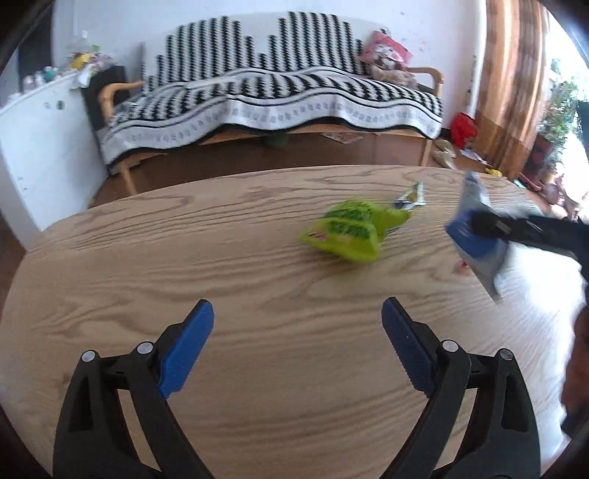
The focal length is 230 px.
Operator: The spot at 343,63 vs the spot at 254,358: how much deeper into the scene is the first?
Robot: 90.8 cm
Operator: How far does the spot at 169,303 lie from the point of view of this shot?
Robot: 17.7 cm
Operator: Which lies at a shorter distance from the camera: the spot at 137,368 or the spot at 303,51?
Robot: the spot at 137,368
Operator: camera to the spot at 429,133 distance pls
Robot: 92.2 cm
